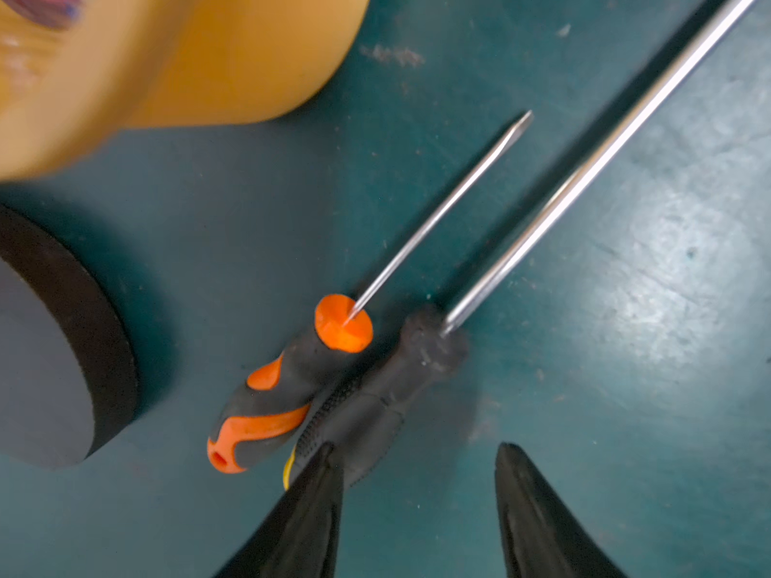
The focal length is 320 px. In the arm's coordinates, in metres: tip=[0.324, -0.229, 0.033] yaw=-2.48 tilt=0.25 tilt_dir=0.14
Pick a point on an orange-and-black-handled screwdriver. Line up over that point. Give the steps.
Orange-and-black-handled screwdriver: pixel (283, 395)
Where the gripper would land: (437, 407)
Error right in the picture ≈ -0.047 m
Error up in the picture ≈ 0.013 m
Picture right, in the arm's axes = (cos(yaw), sin(yaw)) = (cos(-2.48), sin(-2.48)) = (-0.789, -0.614)
Picture up, in the arm's axes = (-sin(yaw), cos(yaw)) = (0.614, -0.789)
Move = error right × picture right + error up × picture up = -0.047 × (-0.789, -0.614) + 0.013 × (0.614, -0.789) = (0.045, 0.019) m
Target = tip + move = (0.324, -0.229) + (0.045, 0.019) = (0.369, -0.210) m
Length of the move = √(0.045² + 0.019²) = 0.049 m
Lined up before the move (within 0.02 m)? 0.049 ≥ 0.02, so no
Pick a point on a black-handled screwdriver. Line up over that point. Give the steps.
Black-handled screwdriver: pixel (388, 390)
Where the gripper would land: (437, 407)
Error right in the picture ≈ -0.012 m
Error up in the picture ≈ 0.018 m
Picture right, in the arm's axes = (cos(yaw), sin(yaw)) = (cos(-2.48), sin(-2.48)) = (-0.789, -0.614)
Picture up, in the arm's axes = (-sin(yaw), cos(yaw)) = (0.614, -0.789)
Move = error right × picture right + error up × picture up = -0.012 × (-0.789, -0.614) + 0.018 × (0.614, -0.789) = (0.021, -0.007) m
Target = tip + move = (0.324, -0.229) + (0.021, -0.007) = (0.345, -0.236) m
Length of the move = √(0.021² + (-0.007)²) = 0.022 m
Lined up before the move (within 0.02 m)? 0.022 ≥ 0.02, so no
